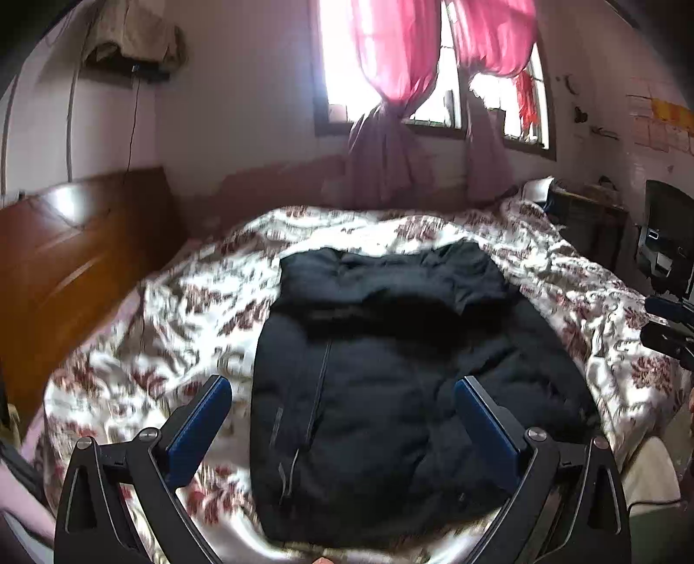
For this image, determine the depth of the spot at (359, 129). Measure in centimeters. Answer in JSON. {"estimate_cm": 132}
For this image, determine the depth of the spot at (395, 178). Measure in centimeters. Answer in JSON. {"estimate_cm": 140}
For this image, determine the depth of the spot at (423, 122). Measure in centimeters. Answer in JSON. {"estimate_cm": 134}
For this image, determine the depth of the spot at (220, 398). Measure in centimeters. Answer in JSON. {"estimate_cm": 10}
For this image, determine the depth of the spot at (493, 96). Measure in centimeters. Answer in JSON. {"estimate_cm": 127}
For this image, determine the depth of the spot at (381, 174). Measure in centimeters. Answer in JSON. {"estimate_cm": 139}
